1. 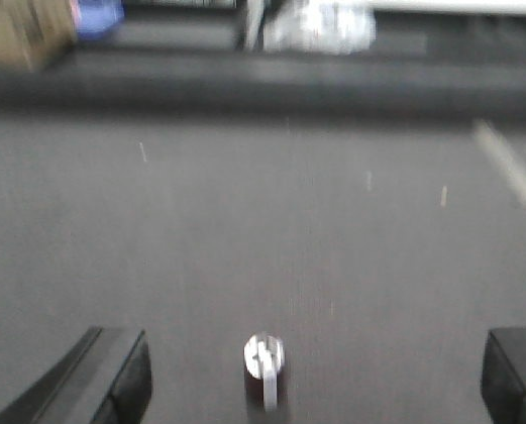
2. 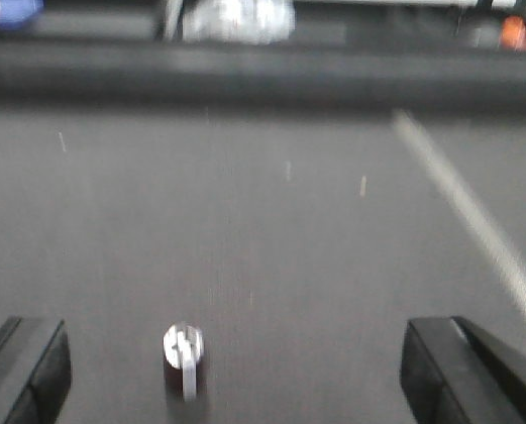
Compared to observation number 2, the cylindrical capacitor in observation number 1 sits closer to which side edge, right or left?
Right.
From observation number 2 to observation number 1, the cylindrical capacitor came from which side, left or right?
Left.
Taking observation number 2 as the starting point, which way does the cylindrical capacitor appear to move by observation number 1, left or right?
Right.
